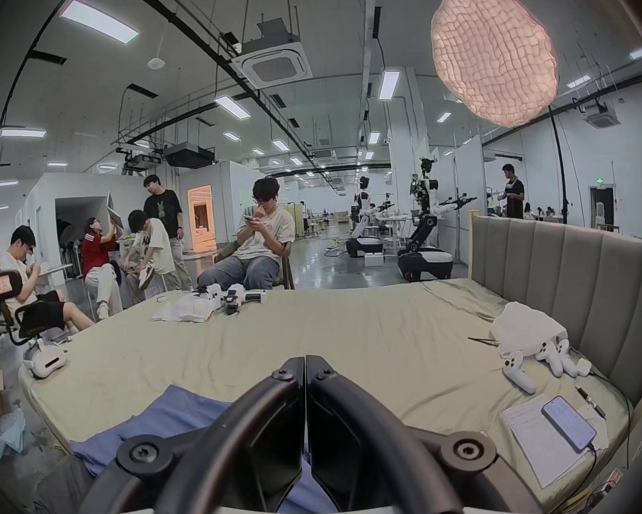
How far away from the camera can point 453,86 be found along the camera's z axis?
3.394 ft

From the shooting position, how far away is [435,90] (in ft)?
17.633

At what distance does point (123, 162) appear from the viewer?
5.410 meters

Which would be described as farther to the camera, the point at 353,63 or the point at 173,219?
the point at 353,63

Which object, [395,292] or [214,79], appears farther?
[214,79]

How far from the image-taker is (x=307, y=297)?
1.123 metres

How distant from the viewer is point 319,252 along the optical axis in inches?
211.00

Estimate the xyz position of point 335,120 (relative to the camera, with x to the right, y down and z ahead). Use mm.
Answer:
(567, -4936, 7360)

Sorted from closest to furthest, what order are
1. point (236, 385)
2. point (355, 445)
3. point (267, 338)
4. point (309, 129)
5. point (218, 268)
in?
point (355, 445) < point (236, 385) < point (267, 338) < point (218, 268) < point (309, 129)

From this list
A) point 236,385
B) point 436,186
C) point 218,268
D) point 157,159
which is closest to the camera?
point 236,385

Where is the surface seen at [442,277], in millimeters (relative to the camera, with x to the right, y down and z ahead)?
(1499, 255, 2585)

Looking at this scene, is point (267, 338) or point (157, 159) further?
point (157, 159)

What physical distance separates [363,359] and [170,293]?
132.0cm

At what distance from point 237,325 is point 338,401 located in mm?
871

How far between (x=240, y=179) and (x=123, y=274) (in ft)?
20.809

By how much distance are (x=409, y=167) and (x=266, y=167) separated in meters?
5.132

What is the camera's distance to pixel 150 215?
2372 mm

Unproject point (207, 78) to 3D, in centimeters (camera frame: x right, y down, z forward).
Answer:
(-299.9, -487.4, 443.6)

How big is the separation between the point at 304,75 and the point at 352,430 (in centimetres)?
427.4

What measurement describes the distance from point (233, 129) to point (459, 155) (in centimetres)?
729.1

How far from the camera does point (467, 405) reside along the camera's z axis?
1.179 ft

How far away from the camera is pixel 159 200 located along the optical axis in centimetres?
238.8

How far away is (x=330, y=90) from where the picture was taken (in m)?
5.984
